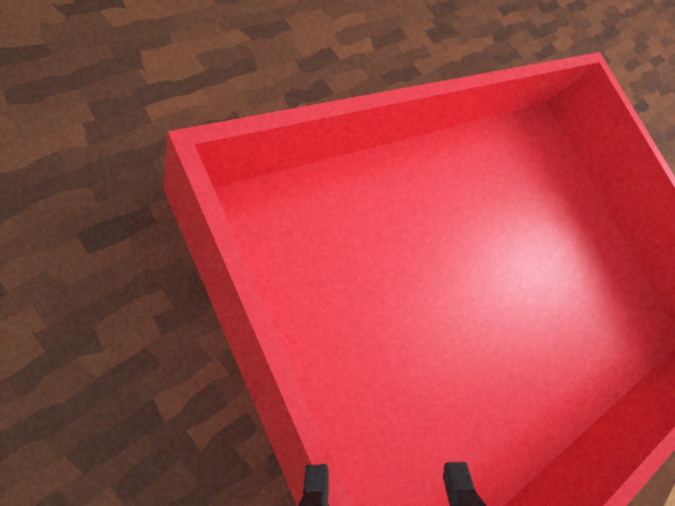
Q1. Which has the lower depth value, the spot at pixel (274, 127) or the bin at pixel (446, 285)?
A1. The spot at pixel (274, 127), I think.

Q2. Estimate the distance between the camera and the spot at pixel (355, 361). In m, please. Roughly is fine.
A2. Roughly 0.23 metres from the viewpoint.

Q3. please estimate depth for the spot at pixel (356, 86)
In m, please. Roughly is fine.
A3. Close to 0.29 metres.

